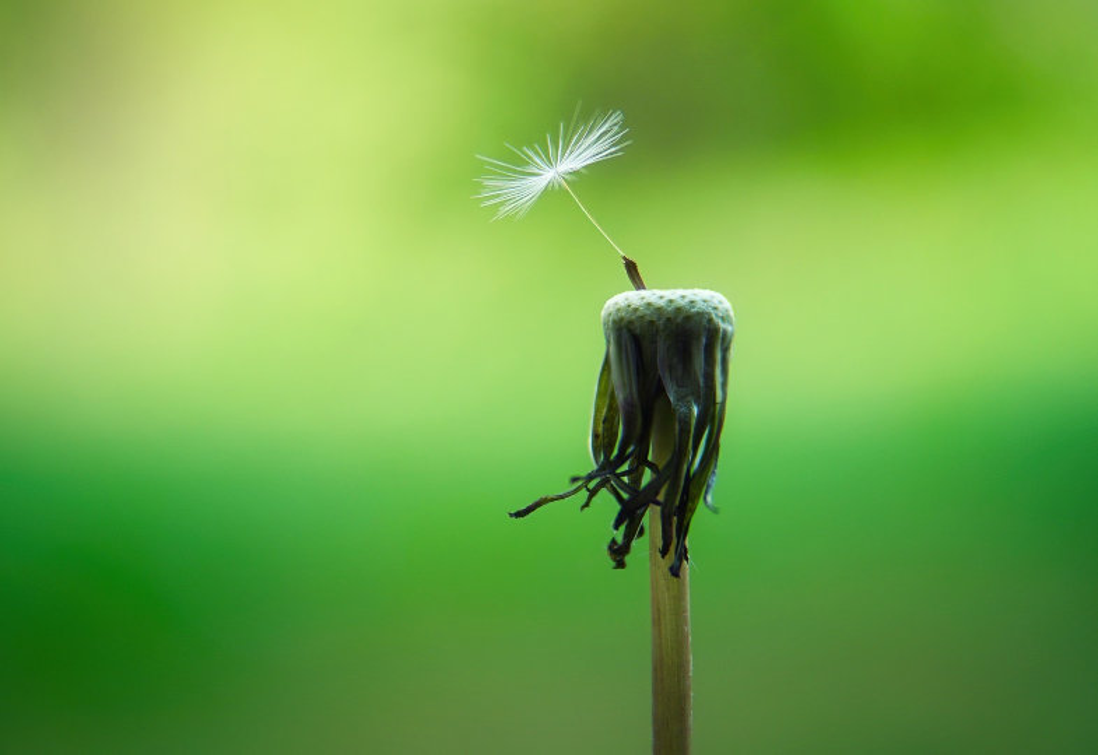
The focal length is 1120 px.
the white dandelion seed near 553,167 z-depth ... 0.09 m
